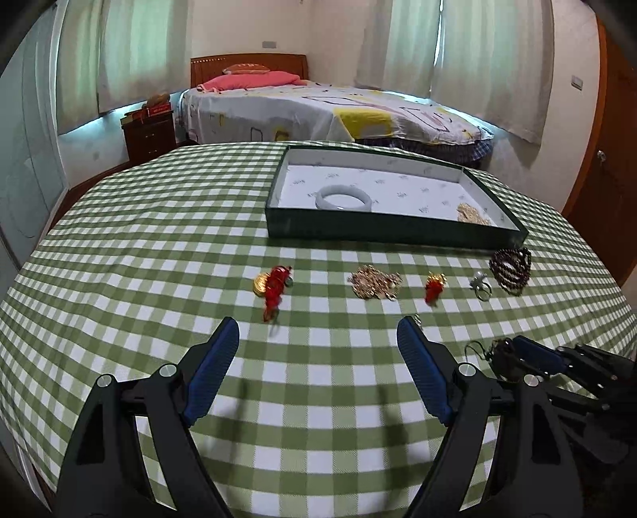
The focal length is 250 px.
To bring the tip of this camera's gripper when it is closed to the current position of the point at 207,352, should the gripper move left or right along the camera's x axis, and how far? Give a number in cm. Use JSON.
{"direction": "left", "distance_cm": 4.2}

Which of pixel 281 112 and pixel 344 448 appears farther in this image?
pixel 281 112

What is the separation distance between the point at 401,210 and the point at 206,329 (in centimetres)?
25.9

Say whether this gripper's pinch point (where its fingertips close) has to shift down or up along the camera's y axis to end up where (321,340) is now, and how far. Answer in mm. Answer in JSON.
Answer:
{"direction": "down", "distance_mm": 22}

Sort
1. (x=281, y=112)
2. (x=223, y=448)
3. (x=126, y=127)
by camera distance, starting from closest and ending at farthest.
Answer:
(x=223, y=448)
(x=281, y=112)
(x=126, y=127)

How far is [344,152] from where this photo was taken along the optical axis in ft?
1.233

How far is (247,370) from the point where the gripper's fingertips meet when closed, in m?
0.059

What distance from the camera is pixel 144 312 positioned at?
0.160 meters

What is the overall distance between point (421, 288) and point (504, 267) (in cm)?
11.8

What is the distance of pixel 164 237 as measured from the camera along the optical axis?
0.231 m

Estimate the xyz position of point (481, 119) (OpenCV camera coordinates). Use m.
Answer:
(1.086, -0.920, 1.176)

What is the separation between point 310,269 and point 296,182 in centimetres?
16.9

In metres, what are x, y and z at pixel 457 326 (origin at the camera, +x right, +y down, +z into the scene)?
(0.113, 0.057, 0.171)

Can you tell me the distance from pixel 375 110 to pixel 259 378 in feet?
2.377

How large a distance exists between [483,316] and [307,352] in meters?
0.156

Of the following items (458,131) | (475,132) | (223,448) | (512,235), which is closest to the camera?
(223,448)

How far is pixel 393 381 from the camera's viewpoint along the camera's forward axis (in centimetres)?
13.9

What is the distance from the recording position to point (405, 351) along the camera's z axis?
0.101m

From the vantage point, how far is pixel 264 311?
174 millimetres

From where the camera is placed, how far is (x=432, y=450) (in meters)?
0.100

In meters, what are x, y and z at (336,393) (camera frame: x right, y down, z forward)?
(0.011, 0.082, 0.132)

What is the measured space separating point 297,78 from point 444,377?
2478 millimetres

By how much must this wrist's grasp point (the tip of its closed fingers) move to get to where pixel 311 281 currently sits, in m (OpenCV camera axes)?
(-0.005, -0.015, 0.070)

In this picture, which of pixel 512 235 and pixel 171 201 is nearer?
pixel 512 235

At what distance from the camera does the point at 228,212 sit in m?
0.270

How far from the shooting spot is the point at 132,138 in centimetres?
136.5
